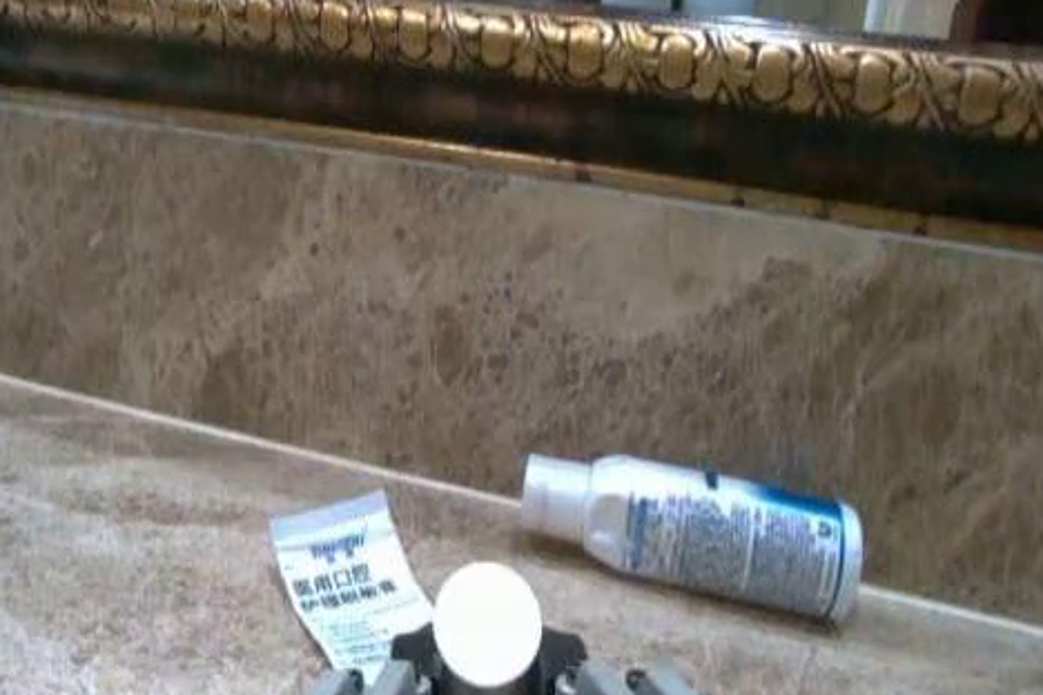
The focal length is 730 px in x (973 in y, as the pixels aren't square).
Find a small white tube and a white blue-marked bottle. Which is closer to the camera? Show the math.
Small white tube: pixel (486, 624), depth ≈ 19.5 cm
White blue-marked bottle: pixel (698, 531), depth ≈ 30.6 cm
Comparison: 19.5 < 30.6
Closer to the camera: small white tube
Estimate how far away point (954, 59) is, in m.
0.288
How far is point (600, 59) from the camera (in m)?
0.319
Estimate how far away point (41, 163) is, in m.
0.412
